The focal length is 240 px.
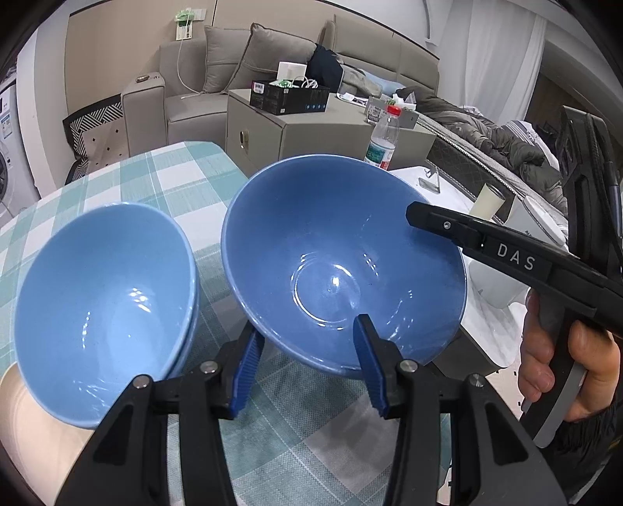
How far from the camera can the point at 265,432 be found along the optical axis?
0.501 feet

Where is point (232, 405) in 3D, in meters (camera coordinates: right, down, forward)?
(-0.026, 0.049, 0.065)

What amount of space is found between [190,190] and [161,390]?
0.325m

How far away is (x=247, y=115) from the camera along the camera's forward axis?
59.4 cm

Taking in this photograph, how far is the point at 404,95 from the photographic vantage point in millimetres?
1303

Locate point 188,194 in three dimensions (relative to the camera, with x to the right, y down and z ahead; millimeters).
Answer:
(-182, -97, 317)

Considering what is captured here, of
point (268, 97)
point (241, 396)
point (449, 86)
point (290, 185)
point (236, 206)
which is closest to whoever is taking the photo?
point (241, 396)

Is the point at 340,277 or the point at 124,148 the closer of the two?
the point at 340,277

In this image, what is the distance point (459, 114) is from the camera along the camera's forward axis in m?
1.133

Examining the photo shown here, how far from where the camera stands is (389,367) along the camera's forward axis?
79 mm

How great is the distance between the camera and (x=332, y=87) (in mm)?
1052

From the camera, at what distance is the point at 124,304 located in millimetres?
171

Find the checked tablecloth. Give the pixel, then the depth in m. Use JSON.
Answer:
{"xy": [175, 179], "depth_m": 0.336}

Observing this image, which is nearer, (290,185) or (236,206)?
(236,206)

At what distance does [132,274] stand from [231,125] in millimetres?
741

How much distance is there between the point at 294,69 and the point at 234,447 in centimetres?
89.5

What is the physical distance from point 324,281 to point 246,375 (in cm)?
12.7

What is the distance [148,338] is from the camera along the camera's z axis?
0.165m
